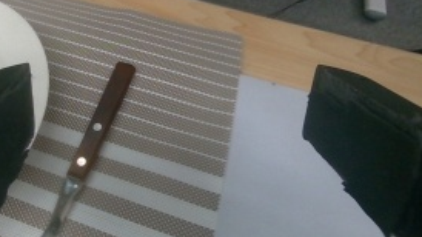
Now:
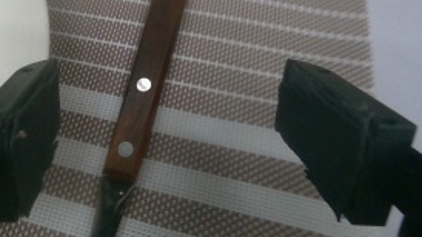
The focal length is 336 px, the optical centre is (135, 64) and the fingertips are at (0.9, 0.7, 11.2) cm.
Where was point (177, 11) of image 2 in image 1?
[125, 86]
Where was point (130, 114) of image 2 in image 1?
[86, 142]
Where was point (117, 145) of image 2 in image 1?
[77, 159]
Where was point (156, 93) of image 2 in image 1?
[104, 132]
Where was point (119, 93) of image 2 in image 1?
[83, 131]
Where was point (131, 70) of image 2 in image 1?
[92, 118]
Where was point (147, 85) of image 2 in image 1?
[99, 127]
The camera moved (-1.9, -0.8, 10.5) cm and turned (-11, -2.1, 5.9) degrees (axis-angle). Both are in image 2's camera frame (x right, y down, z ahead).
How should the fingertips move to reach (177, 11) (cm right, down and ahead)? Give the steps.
In image 1: (125, 86)
Lens distortion: small
Without the rotation = (125, 86) rotated by (11, 2.1, -5.9) degrees = (136, 22)
Shift in x = 136 - 177 = -41 px
Pixels from centre = 136 - 135 = 1 px
Depth = (focal length · move right - pixels from centre · move ahead) / shift = (336 · (-1.9) - 1 · 10.5) / (-41) = (-638.4 - 10.5) / (-41) = -648.9 / (-41) = 15.8 cm
Right of the camera = (x - centre x) · depth / focal length = (177 - 135) · 15.8 / 336 = 2.0 cm
Down from the camera = (y - centre y) · depth / focal length = (11 - 64) · 15.8 / 336 = -2.5 cm
From the fingertips = (right, down, depth) - fingertips = (2.0, -2.5, 15.8) - (0.9, 0.7, 11.2) = (1.1, -3.2, 4.6) cm
Between the fingers? no
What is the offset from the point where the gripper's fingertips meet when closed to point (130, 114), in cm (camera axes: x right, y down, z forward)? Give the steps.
In image 1: (86, 142)
Lens distortion: small
Without the rotation = (86, 142) rotated by (11, 2.1, -5.9) degrees = (104, 80)
Shift in y = 80 - 114 = -34 px
Pixels from centre = 80 - 64 = 16 px
Depth = (focal length · move down - pixels from centre · move ahead) / shift = (336 · (-0.8) - 16 · 10.5) / (-34) = (-268.8 - 168) / (-34) = -436.8 / (-34) = 12.8 cm
Right of the camera = (x - centre x) · depth / focal length = (130 - 135) · 12.8 / 336 = -0.2 cm
Down from the camera = (y - centre y) · depth / focal length = (114 - 64) · 12.8 / 336 = 1.9 cm
From the fingertips = (right, down, depth) - fingertips = (-0.2, 1.9, 12.8) - (0.9, 0.7, 11.2) = (-1.1, 1.2, 1.6) cm
Between the fingers? maybe
